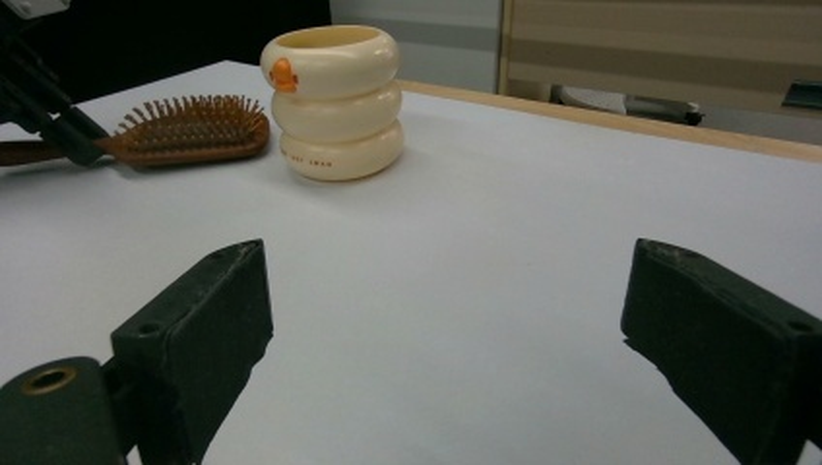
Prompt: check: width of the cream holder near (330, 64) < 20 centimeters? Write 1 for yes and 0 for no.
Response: 1

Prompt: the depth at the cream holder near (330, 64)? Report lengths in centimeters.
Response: 27.8 centimeters

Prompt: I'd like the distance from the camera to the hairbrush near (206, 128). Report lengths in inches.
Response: 14.3 inches

